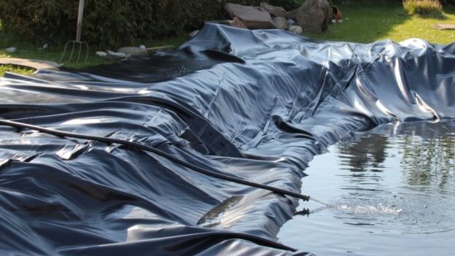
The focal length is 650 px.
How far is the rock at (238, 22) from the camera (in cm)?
1083.6
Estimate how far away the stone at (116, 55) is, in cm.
832.8
